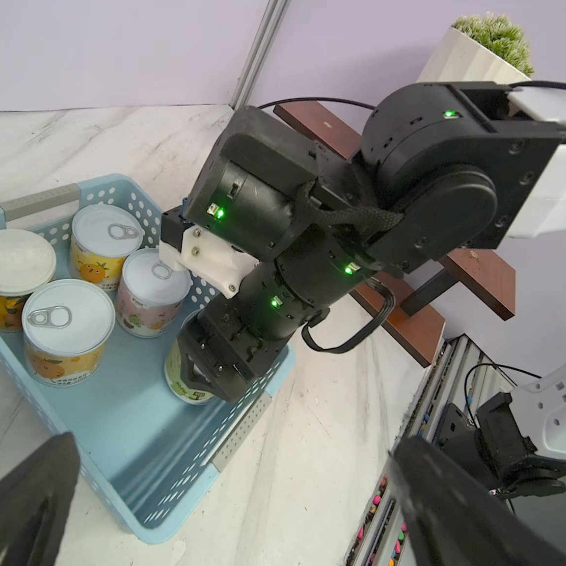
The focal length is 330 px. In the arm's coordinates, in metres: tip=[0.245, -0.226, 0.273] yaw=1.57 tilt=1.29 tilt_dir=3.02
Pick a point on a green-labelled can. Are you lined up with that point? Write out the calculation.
Green-labelled can: pixel (182, 390)
Spot straight below the gripper: (110, 563)
Error right in the image ~ 0.034 m
Error up in the image ~ 0.128 m
Image right, in the arm's axes = (cos(yaw), sin(yaw)) = (cos(1.57), sin(1.57)) = (0.001, 1.000)
Image up, in the arm's axes = (-sin(yaw), cos(yaw)) = (-1.000, 0.001)
Move = error right * image right + error up * image up = 0.034 * (0.001, 1.000) + 0.128 * (-1.000, 0.001) = (-0.128, 0.034) m
Target = tip + move = (0.245, -0.226) + (-0.128, 0.034) = (0.117, -0.192) m
Distance to move = sqrt((-0.128)**2 + 0.034**2) = 0.132 m
Lined up (within 0.02 m)? 0.132 >= 0.02, so no
